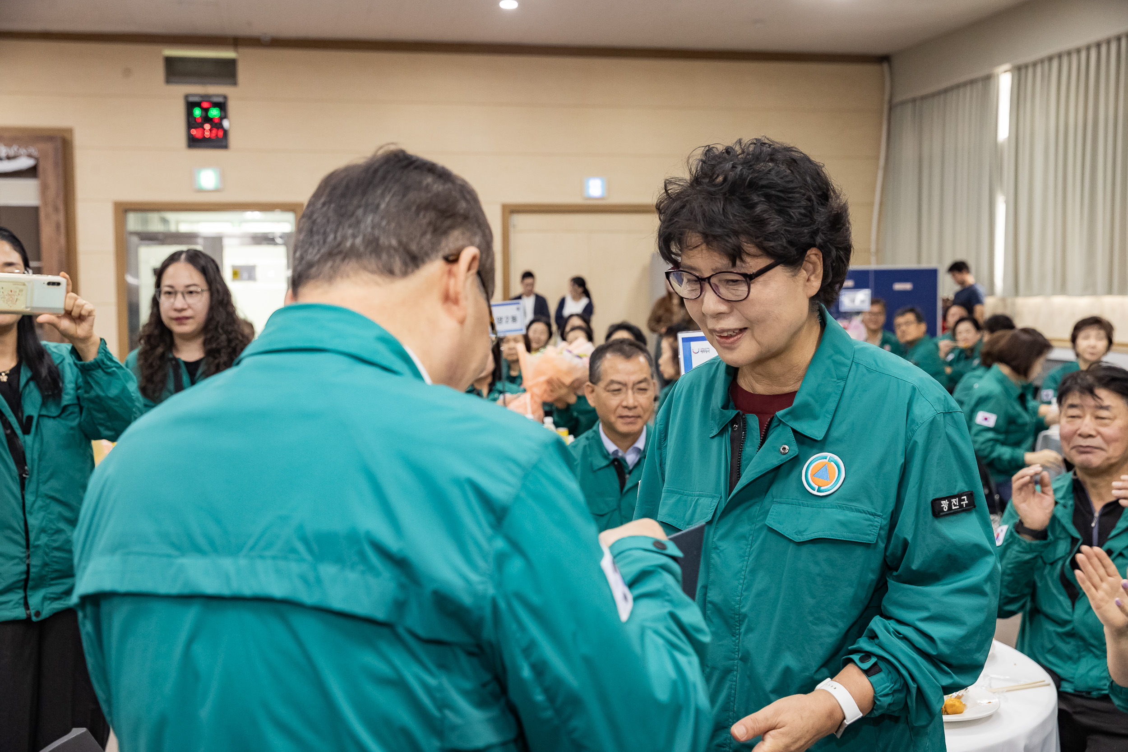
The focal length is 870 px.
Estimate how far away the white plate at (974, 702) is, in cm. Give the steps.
Edge pixels: (942, 716), (999, 700)
True span ≈ 13.7 cm
Span in pixels = √((999 - 942)² + (716 - 700)²) = 59 px
Depth = focal length · true span / span in pixels = 870 · 13.7 / 59 = 202.0 cm
